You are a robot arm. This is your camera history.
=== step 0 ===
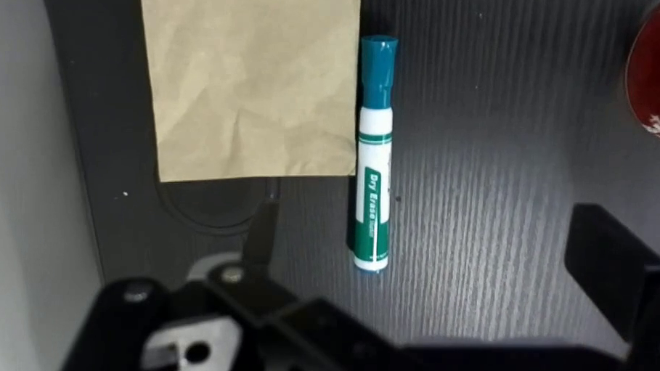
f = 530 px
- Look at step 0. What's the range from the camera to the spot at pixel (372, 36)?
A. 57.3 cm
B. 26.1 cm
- B. 26.1 cm
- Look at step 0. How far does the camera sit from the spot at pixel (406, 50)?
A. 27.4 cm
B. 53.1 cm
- A. 27.4 cm
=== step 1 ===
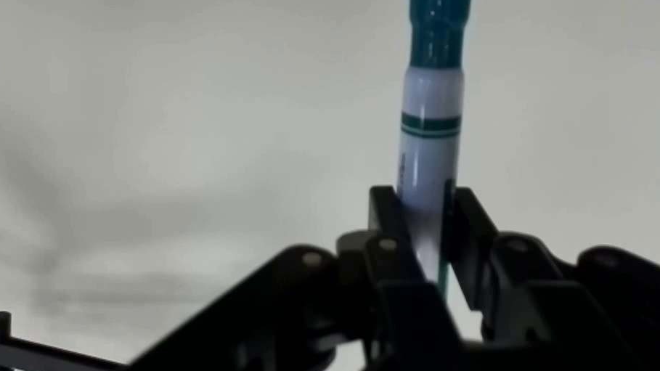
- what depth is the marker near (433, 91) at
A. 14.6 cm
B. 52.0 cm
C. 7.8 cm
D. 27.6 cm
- A. 14.6 cm
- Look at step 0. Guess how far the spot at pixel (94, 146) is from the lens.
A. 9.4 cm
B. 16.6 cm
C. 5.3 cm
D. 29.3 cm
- D. 29.3 cm
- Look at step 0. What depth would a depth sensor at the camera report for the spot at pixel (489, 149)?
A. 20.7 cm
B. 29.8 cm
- B. 29.8 cm
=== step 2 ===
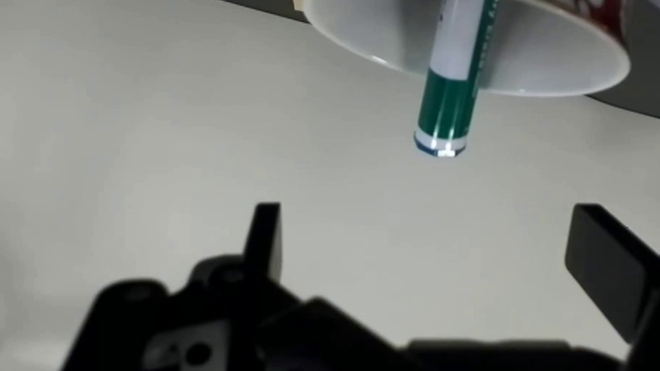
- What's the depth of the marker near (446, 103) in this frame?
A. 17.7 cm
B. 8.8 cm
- A. 17.7 cm
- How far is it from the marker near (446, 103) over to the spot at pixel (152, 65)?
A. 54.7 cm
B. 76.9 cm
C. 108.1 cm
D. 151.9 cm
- A. 54.7 cm
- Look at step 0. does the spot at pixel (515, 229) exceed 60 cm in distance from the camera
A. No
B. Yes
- A. No
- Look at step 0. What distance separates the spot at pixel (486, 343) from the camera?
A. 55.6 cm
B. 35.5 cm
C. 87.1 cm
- B. 35.5 cm
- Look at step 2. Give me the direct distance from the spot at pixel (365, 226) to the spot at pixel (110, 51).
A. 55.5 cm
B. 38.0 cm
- B. 38.0 cm
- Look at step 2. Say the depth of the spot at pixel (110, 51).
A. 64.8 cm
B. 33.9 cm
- A. 64.8 cm
